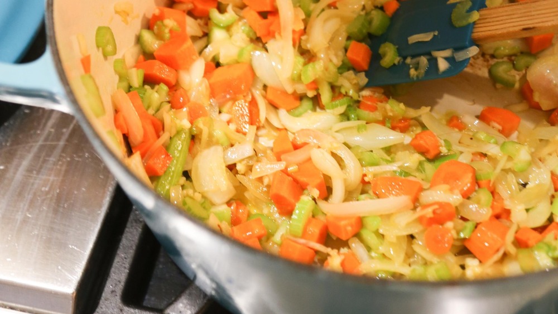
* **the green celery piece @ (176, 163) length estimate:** 3 cm
